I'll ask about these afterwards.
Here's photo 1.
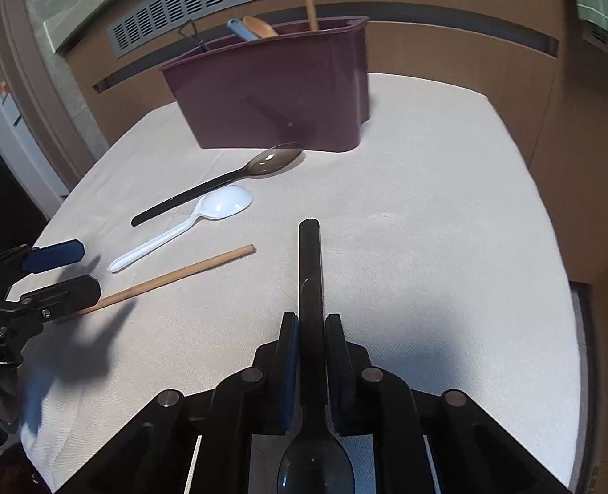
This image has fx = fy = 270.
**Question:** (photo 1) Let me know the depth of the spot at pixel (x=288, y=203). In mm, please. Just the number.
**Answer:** 190

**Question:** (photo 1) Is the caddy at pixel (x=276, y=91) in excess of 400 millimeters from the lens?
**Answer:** No.

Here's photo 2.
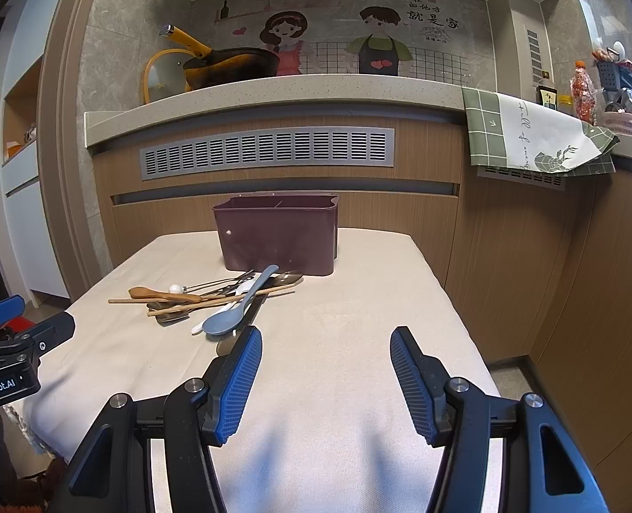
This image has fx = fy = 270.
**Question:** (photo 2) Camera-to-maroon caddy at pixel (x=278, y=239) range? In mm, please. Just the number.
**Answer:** 391

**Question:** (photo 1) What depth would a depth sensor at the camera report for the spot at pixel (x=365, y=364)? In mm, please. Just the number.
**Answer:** 87

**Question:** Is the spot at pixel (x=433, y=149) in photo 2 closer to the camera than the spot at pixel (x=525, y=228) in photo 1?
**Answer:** No.

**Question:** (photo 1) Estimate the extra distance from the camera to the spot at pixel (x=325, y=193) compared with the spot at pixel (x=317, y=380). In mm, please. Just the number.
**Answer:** 83

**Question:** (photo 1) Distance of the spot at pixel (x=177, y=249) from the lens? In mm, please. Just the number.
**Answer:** 184

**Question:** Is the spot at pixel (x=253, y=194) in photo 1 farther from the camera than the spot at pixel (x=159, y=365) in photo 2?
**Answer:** No.

